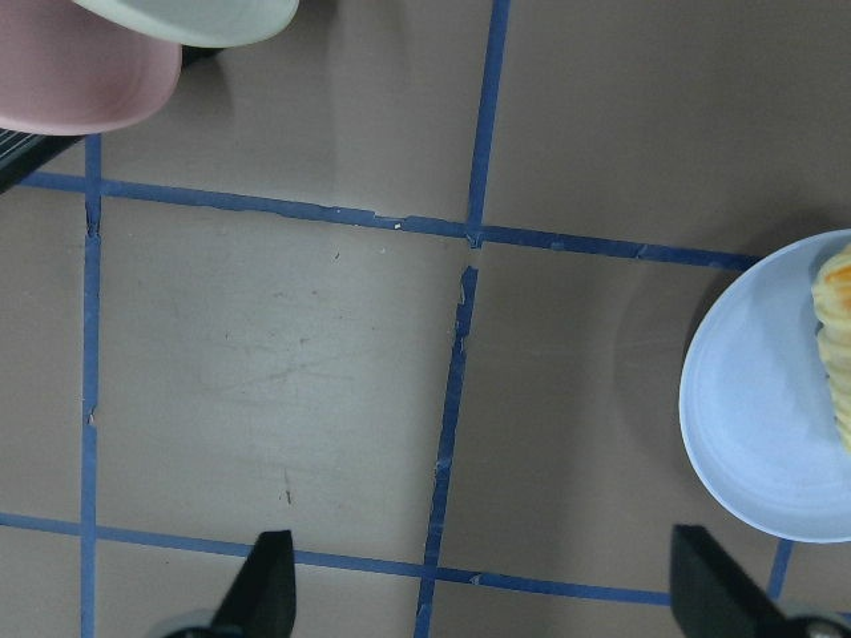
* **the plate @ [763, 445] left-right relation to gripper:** right
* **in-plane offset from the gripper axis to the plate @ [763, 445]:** right 209 mm, then down 51 mm
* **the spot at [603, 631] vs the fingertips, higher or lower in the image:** lower
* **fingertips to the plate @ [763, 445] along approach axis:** 242 mm
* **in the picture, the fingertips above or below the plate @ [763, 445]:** below
